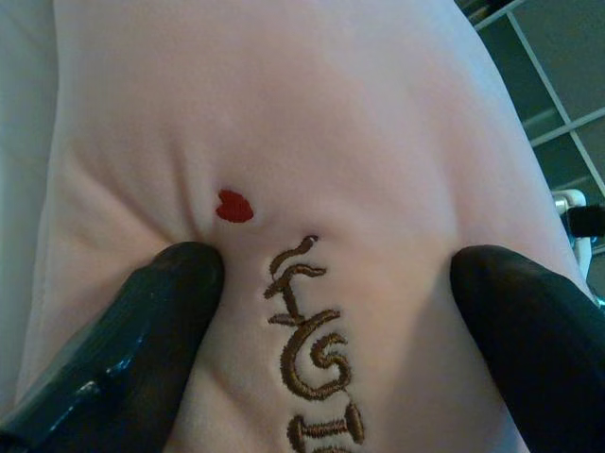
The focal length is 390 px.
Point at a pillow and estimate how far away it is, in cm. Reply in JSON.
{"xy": [338, 143], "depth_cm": 9.2}
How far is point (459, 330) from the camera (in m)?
0.09
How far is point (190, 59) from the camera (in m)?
0.09
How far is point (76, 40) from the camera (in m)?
0.10
